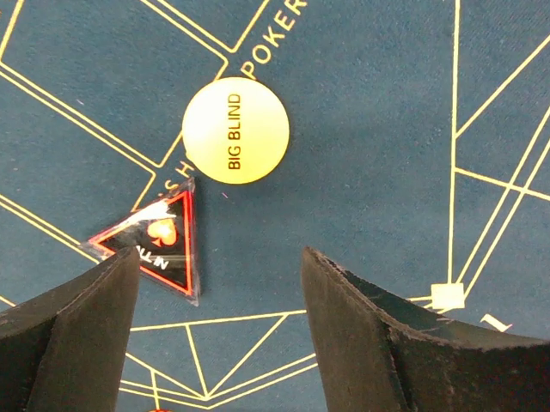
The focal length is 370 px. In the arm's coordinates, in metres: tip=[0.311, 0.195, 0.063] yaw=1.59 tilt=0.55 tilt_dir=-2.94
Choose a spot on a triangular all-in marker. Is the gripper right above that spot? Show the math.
Triangular all-in marker: at (157, 227)
Where the gripper would land: (228, 237)
Offset right in the picture ≈ -0.034 m
Offset up in the picture ≈ 0.007 m
Picture right, in the arm's axes = (cos(yaw), sin(yaw)) = (cos(1.59), sin(1.59)) = (-0.019, 1.000)
Picture up, in the arm's axes = (-sin(yaw), cos(yaw)) = (-1.000, -0.019)
Move = offset right × picture right + offset up × picture up = -0.034 × (-0.019, 1.000) + 0.007 × (-1.000, -0.019) = (-0.006, -0.034) m
Target = tip + move = (0.311, 0.195) + (-0.006, -0.034) = (0.305, 0.161) m
Distance to move = √((-0.006)² + (-0.034)²) = 0.035 m
Lined up (within 0.02 m)? 0.035 ≥ 0.02, so no
